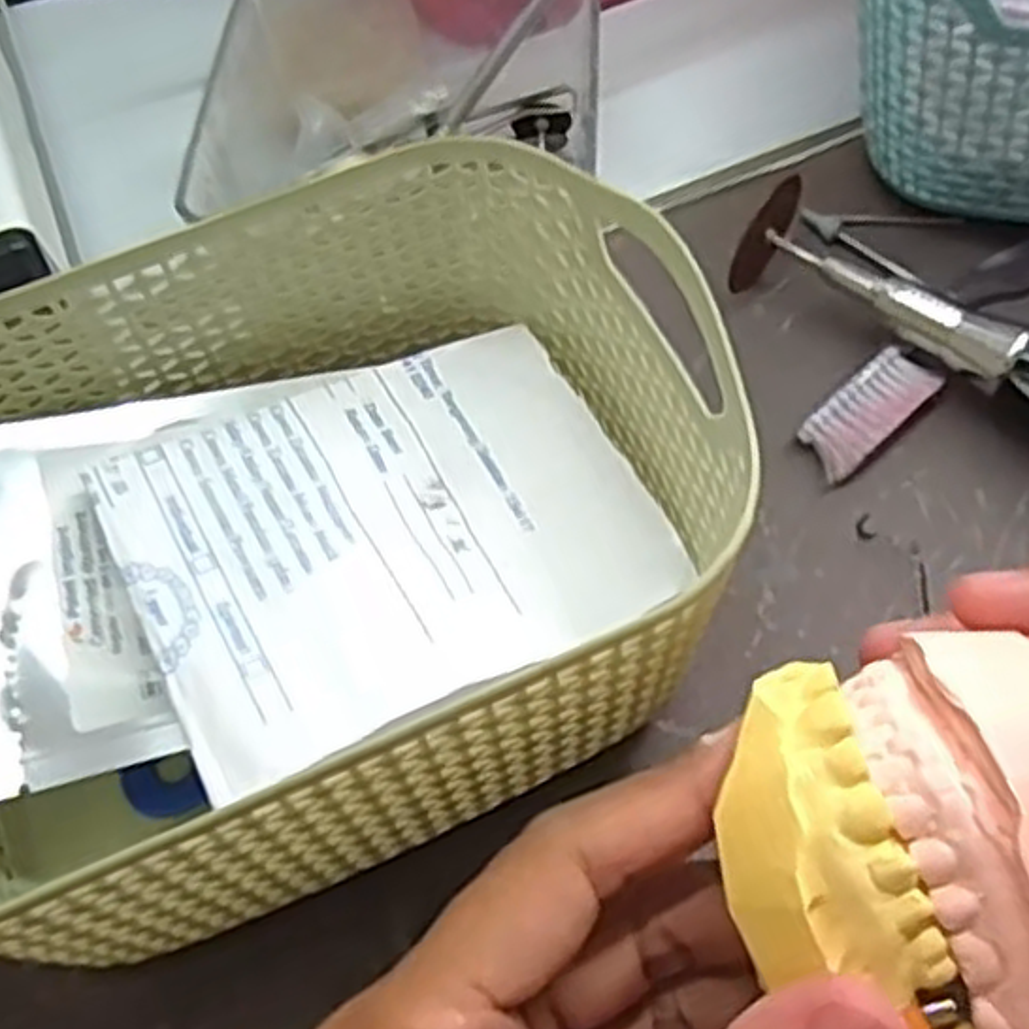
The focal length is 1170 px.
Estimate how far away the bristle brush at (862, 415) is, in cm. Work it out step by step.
Edges: (826, 482), (942, 368)
Real size across the view ≈ 4.0 cm
Size in pixels = √((942 − 826)² + (482 − 368)²) = 163 px
Distance from the camera = focal length × real size / size in pixels = 1170 × 4.0 / 163 = 28.7 cm
